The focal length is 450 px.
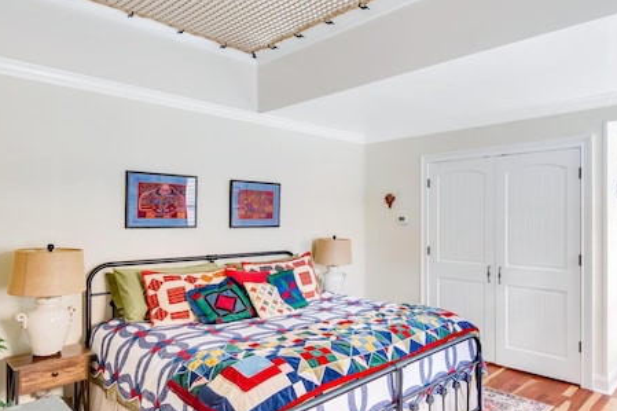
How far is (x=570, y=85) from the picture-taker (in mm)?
3008

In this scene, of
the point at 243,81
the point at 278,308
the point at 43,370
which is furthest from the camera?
the point at 243,81

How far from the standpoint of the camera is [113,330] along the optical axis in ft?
9.78

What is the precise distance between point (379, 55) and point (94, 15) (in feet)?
6.41

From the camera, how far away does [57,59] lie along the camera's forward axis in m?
3.19

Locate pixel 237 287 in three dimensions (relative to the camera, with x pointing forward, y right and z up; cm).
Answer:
(324, -50, -59)

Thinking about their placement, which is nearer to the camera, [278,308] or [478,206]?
[278,308]

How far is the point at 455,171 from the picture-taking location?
4.33 m

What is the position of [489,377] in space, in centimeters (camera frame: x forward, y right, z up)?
(367, 159, -150)

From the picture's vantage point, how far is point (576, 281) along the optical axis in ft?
11.1

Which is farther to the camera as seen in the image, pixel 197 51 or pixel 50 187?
pixel 197 51

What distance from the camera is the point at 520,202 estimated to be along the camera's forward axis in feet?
12.5

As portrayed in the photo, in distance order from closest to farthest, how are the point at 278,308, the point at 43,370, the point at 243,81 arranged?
the point at 43,370 → the point at 278,308 → the point at 243,81

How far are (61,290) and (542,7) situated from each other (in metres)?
3.02

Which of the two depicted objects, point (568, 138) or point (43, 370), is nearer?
point (43, 370)

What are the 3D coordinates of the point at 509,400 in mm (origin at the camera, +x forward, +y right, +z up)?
(3153, 1521, -1480)

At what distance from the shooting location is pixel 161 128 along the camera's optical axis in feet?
12.0

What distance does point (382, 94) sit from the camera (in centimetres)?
333

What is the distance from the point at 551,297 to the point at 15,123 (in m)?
4.12

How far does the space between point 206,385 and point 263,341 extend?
52 centimetres

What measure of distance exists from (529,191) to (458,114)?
93cm

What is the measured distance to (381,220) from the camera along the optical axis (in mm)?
4981

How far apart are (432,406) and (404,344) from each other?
20.2 inches
